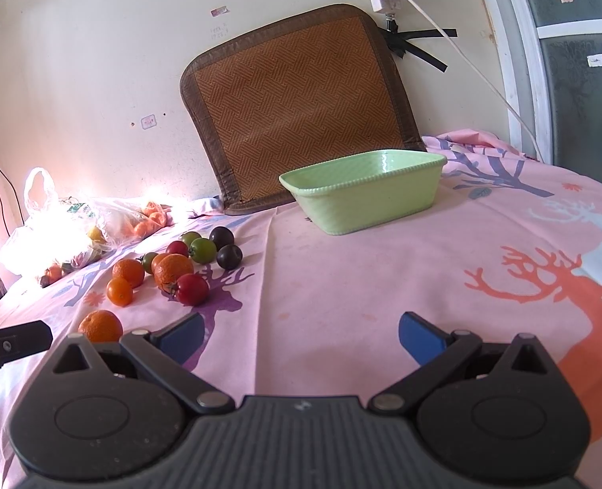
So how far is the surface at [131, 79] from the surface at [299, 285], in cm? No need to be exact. The distance is about 51 centimetres.
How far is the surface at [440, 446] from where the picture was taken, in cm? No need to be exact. Its depth is about 4 centimetres.
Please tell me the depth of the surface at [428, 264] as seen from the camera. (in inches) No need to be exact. About 8 inches.
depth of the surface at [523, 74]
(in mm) 378 millimetres or so.
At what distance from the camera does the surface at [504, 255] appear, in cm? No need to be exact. Its depth is about 18 centimetres.
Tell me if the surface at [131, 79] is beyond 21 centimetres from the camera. yep
